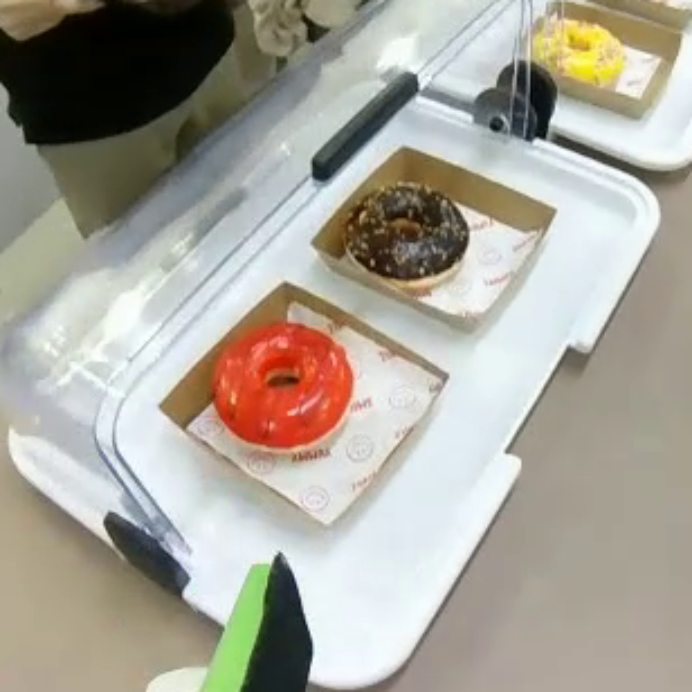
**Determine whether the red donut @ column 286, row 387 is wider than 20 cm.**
No

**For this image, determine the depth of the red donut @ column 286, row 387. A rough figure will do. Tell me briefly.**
The camera sees the red donut @ column 286, row 387 at a depth of 53 cm.

